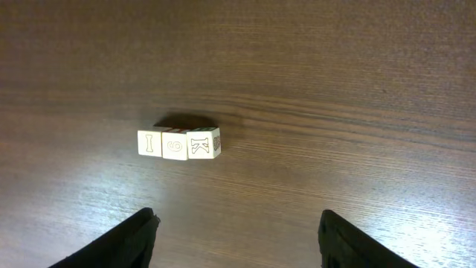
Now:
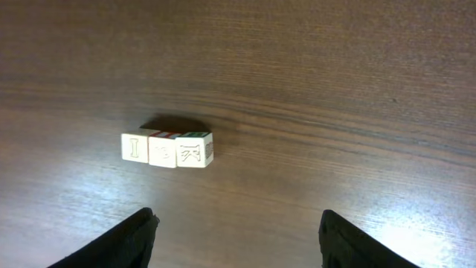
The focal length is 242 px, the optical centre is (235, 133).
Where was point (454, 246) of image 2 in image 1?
[449, 227]
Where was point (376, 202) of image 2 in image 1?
[374, 188]
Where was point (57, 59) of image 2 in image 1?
[79, 68]
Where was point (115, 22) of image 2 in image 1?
[131, 32]
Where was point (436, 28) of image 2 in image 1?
[417, 25]
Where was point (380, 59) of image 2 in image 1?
[369, 55]
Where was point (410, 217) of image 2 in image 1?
[407, 200]
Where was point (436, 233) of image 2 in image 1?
[432, 214]
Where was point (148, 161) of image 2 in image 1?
[162, 155]
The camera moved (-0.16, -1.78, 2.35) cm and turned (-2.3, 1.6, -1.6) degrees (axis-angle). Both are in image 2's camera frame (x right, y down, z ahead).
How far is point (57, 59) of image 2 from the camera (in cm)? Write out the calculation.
Match in image 1: (79, 68)
Lens distortion: small
Corrected for the turn = (79, 68) rotated by (2.3, -1.6, 1.6) degrees = (69, 52)
Shift in x = 69 - 57 = 12 px
Pixels from centre = 69 - 235 = -166 px
Depth = (focal length · move right - pixels from centre · move ahead) / shift = (242 · (-0.16) - (-166) · 2.35) / 12 = (-38.72 - (-390.1)) / 12 = 351.38 / 12 = 29.3 cm
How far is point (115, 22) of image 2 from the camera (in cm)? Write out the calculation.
Match in image 1: (131, 32)
Lens distortion: small
Corrected for the turn = (131, 32) rotated by (2.3, -1.6, 1.6) degrees = (124, 16)
Shift in x = 124 - 115 = 9 px, too small to triangulate
Depth ≈ 26.1 cm
